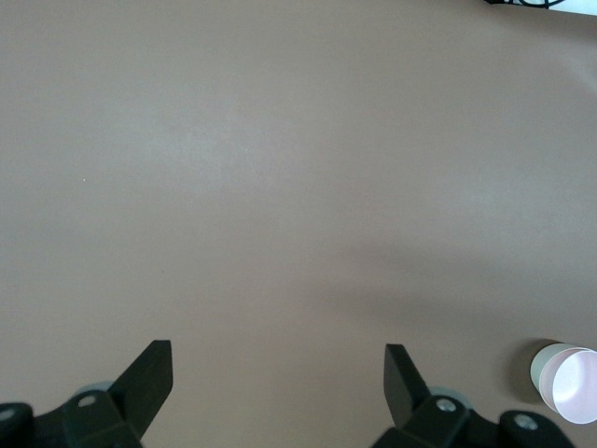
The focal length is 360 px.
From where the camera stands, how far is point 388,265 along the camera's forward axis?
62.2 cm

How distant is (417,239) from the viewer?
0.617 metres

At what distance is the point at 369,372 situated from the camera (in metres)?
0.638

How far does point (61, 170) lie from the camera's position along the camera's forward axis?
0.616 metres

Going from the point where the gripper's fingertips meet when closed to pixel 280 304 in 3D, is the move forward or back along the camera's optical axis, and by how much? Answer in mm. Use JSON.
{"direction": "forward", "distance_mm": 467}

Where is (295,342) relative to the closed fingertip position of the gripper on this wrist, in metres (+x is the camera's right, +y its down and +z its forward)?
(0.000, 0.139, 0.473)

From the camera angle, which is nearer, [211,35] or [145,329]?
[211,35]

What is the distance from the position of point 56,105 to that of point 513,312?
86.0 centimetres

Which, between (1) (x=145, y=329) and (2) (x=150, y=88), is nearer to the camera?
(2) (x=150, y=88)

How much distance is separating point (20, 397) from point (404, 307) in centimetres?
71.1

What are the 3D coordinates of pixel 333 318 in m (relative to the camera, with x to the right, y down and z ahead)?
(0.056, 0.158, 0.632)

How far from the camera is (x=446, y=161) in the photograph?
1.979 ft

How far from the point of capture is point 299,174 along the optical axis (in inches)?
24.00

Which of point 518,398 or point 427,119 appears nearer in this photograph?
point 427,119

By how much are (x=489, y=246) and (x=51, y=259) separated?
2.500 feet

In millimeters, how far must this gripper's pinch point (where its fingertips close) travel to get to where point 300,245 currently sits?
458

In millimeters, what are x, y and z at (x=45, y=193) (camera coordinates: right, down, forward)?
(-444, -59, 620)

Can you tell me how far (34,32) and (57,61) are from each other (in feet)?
0.188

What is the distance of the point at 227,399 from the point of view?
64.9 cm

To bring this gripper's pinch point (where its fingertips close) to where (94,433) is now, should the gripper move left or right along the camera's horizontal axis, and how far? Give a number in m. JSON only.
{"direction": "left", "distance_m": 0.040}

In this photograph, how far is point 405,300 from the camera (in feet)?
2.055

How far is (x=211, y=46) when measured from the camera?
592mm

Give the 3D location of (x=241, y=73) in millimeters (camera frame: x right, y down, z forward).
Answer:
(-100, -256, 595)

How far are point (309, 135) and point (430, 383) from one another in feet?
1.579

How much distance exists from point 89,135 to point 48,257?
0.226 meters
